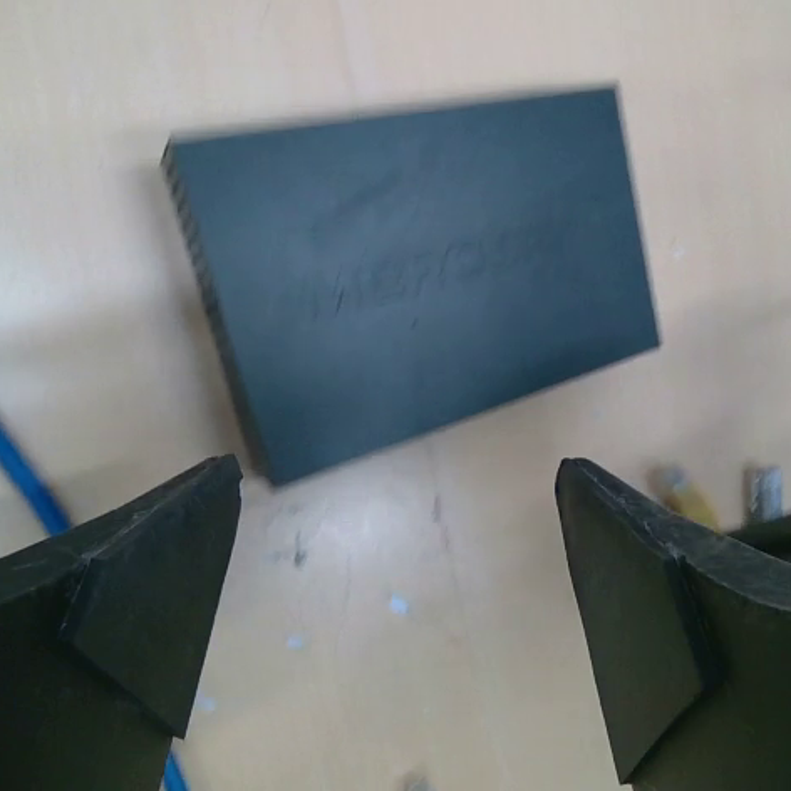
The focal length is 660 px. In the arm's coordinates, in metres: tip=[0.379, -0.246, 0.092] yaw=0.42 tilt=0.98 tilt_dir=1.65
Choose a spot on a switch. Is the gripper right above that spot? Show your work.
Switch: at (322, 389)
Going straight down, the gripper lands at: (325, 454)
Offset right in the picture ≈ -0.001 m
Offset up in the picture ≈ 0.019 m
Picture right, in the arm's axes = (cos(yaw), sin(yaw)) = (cos(0.42), sin(0.42)) = (0.913, 0.408)
Picture up, in the arm's axes = (-sin(yaw), cos(yaw)) = (-0.408, 0.913)
Move = offset right · picture right + offset up · picture up = -0.001 · (0.913, 0.408) + 0.019 · (-0.408, 0.913) = (-0.009, 0.017) m
Target = tip + move = (0.379, -0.246) + (-0.009, 0.017) = (0.370, -0.229) m
Length of the move = √((-0.009)² + 0.017²) = 0.019 m
Lined up (within 0.02 m)? 0.019 < 0.02, so yes
